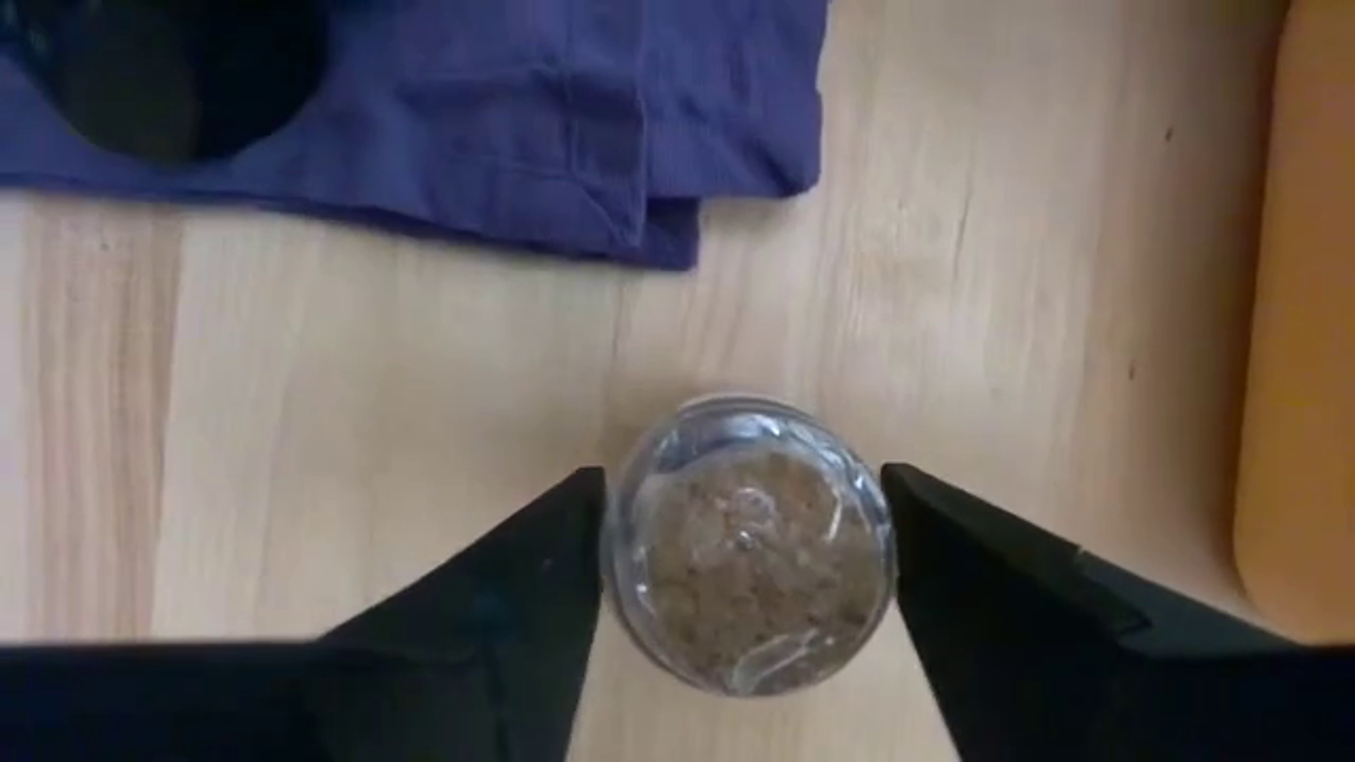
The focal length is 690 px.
Prompt: Ignore everything else; how wide is the upright jar at [744, 545]?
Response: 4.0cm

Prompt: Could you check which is nearer to the camera, the upright jar at [744, 545] or the cloth at [466, 106]?
Response: The upright jar

